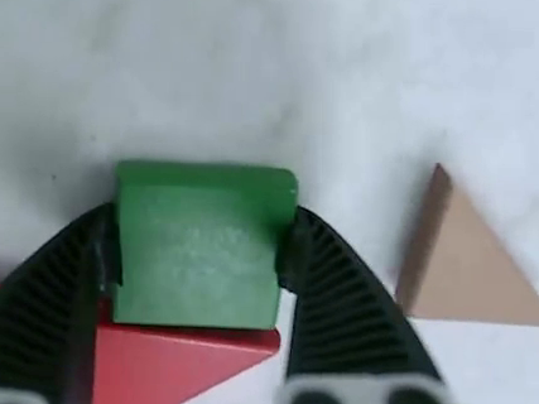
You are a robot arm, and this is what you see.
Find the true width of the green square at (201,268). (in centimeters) 3.1 centimeters.
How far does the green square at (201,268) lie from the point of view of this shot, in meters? 0.114 meters.
